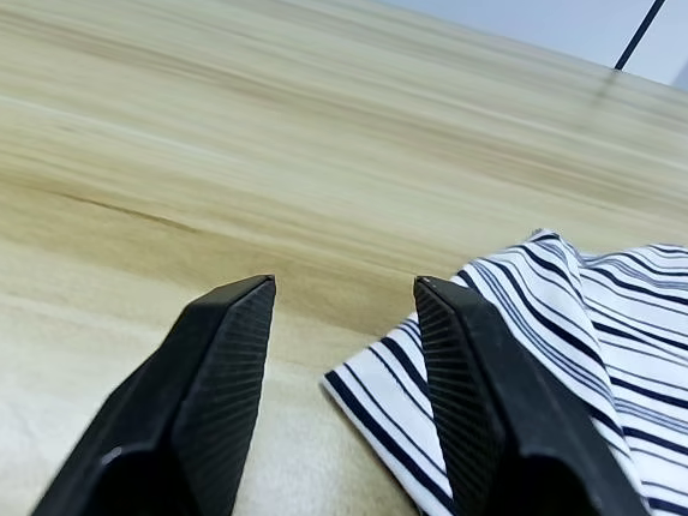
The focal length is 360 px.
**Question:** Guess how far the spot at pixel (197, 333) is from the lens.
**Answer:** about 0.065 m

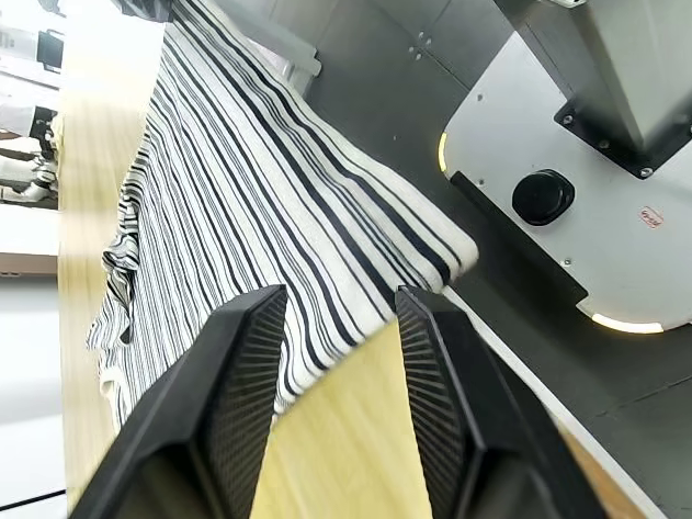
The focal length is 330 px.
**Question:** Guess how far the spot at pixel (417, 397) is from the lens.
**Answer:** about 0.078 m

